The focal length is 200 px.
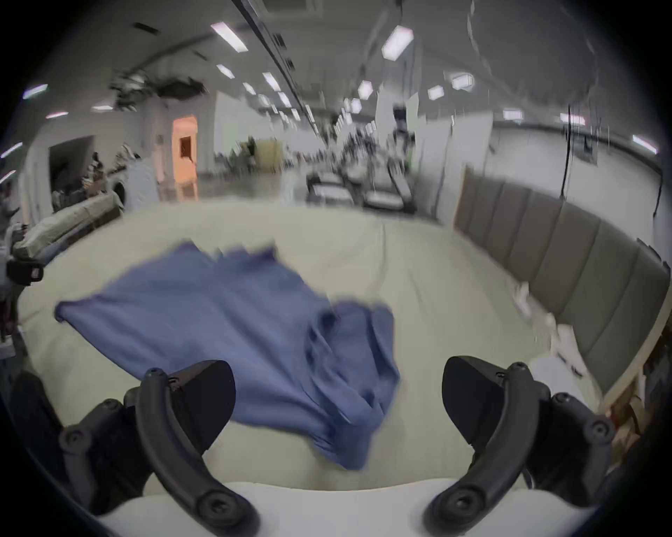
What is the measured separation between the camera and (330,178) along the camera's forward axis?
12.435ft

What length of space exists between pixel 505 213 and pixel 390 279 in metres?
0.642

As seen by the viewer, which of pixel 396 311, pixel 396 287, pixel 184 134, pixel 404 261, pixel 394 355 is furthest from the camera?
pixel 184 134

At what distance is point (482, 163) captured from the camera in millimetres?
1847

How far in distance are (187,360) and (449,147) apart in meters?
3.786

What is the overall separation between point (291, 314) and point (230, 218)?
64.1 centimetres

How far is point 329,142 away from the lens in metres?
3.315

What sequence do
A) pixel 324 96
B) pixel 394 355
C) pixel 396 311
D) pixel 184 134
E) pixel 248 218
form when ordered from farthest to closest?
pixel 324 96
pixel 184 134
pixel 248 218
pixel 396 311
pixel 394 355

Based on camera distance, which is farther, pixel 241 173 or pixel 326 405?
pixel 241 173

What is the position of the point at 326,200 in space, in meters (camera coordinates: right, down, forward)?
(-0.072, -0.531, 1.478)

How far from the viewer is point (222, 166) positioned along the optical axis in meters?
5.713

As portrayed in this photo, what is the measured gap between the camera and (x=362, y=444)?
161 millimetres

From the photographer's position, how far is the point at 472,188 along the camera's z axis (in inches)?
33.09

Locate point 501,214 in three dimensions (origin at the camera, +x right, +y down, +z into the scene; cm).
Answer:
(70.7, -23.5, 63.9)

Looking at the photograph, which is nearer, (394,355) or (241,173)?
(394,355)

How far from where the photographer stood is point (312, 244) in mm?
611

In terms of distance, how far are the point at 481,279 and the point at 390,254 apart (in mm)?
330

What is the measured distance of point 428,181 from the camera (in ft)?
10.931

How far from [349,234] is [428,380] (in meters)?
0.578

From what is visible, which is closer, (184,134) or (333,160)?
(333,160)

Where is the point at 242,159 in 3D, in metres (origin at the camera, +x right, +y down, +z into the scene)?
(-3.233, -3.778, 5.699)

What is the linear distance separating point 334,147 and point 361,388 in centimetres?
401.0

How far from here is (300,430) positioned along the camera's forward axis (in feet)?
0.576
